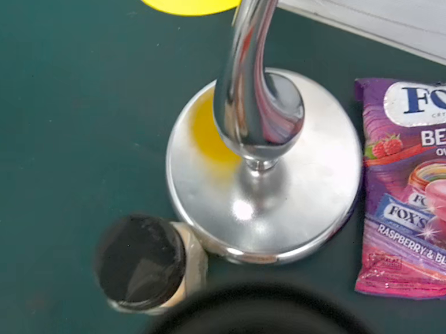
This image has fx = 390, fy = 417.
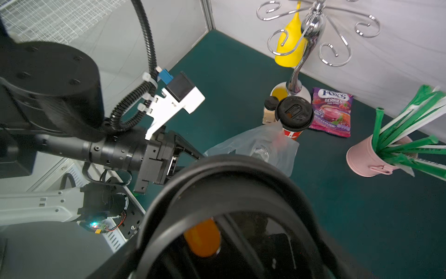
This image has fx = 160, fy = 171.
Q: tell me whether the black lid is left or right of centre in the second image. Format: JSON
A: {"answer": "right"}
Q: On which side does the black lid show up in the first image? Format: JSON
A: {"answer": "left"}
